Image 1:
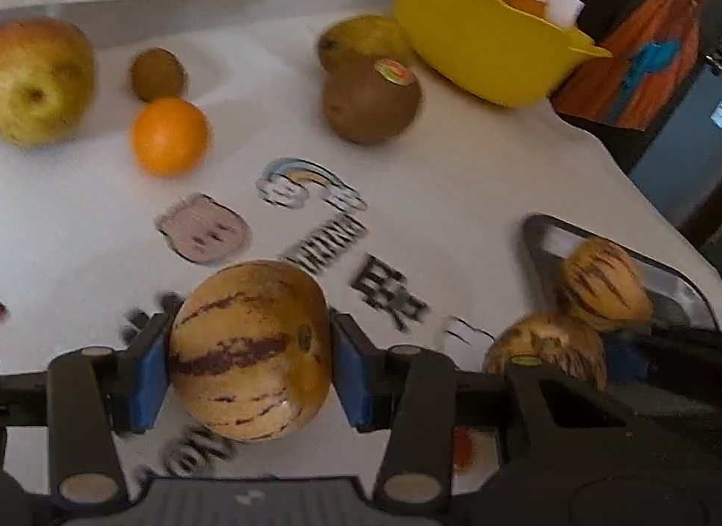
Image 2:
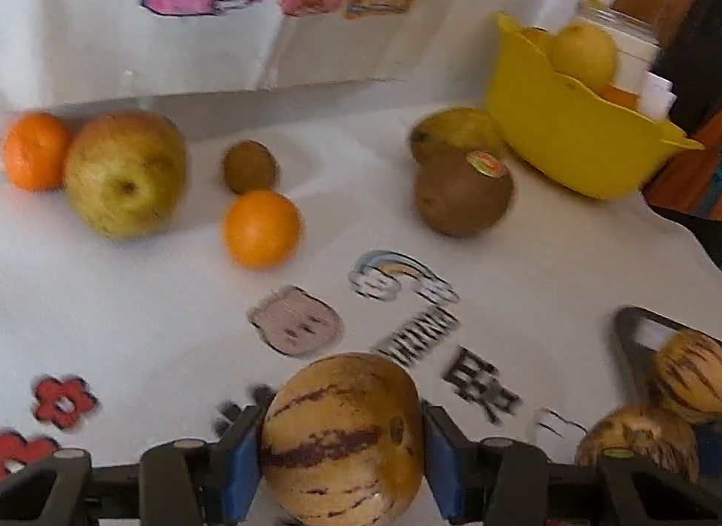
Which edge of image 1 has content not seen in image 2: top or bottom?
bottom
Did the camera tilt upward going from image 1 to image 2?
yes
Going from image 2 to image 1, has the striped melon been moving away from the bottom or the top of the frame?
the bottom
